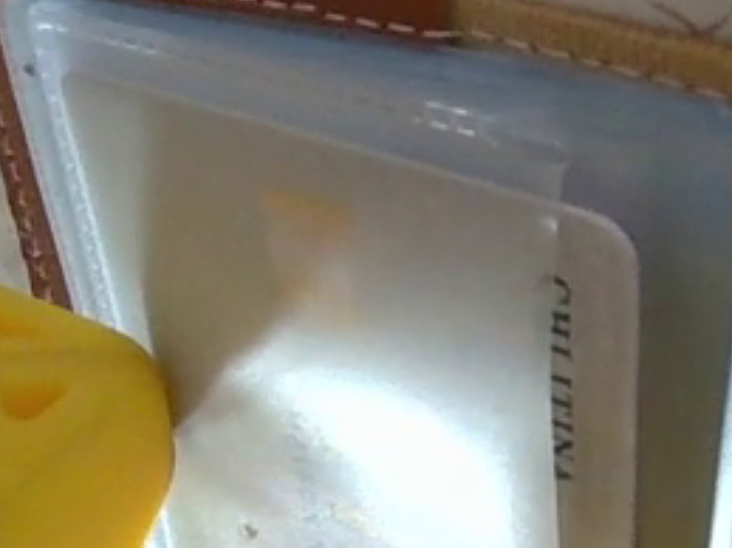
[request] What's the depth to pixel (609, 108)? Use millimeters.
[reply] approximately 71 millimeters
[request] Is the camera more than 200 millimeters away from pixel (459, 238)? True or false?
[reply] false
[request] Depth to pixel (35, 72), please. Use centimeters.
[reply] approximately 11.0 centimeters
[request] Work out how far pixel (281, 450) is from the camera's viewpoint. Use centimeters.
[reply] approximately 10.2 centimeters
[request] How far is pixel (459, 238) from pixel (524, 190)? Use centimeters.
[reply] approximately 0.7 centimeters
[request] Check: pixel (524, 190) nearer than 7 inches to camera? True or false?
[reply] true
